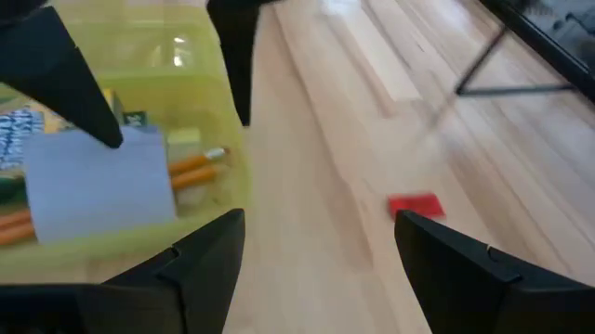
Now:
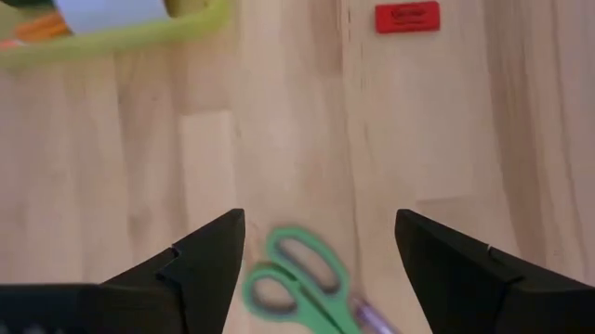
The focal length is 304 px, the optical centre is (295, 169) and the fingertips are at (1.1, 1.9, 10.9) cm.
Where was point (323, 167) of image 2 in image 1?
out of view
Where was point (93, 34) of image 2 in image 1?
[64, 241]
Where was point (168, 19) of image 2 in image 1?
[175, 219]
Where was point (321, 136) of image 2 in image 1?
out of view
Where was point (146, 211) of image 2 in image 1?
out of view
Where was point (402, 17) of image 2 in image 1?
[410, 204]
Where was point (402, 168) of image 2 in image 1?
out of view
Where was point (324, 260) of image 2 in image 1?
out of view
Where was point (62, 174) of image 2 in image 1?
out of view
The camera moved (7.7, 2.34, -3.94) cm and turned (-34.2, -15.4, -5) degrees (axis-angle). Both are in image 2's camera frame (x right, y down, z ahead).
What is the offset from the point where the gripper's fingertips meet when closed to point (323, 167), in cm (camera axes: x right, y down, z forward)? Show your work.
Same point in image 1: out of view, so can't triangulate
Depth ≈ 23.9 cm
Right of the camera = (x - centre x) × depth / focal length = (323 - 295) × 23.9 / 304 = 2.2 cm
Down from the camera = (y - centre y) × depth / focal length = (167 - 169) × 23.9 / 304 = -0.2 cm
Offset = (right, down, depth) - fingertips = (2.2, -0.2, 23.9) - (1.1, 1.9, 10.9) = (1.1, -2.1, 13.0) cm
Would closing now pinch that exact spot? no
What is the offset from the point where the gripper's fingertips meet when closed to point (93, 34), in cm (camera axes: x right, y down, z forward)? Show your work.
Same point in image 1: (64, 241)
Lens distortion: small
Corrected for the turn = (64, 241) rotated by (34.2, 15.4, 5) degrees = (169, 39)
Shift in x = 169 - 93 = 76 px
Pixels from centre = 169 - 295 = -126 px
Depth = (focal length × move right - pixels from centre × move ahead) / shift = (304 × 7.7 - (-126) × (-3.94)) / 76 = (2340.8 - 496.44) / 76 = 1844.36 / 76 = 24.3 cm
Right of the camera ≈ -16.4 cm
Down from the camera ≈ -10.9 cm
Offset = (right, down, depth) - fingertips = (-16.4, -10.9, 24.3) - (1.1, 1.9, 10.9) = (-17.5, -12.8, 13.4) cm
Would closing now pinch that exact spot? no
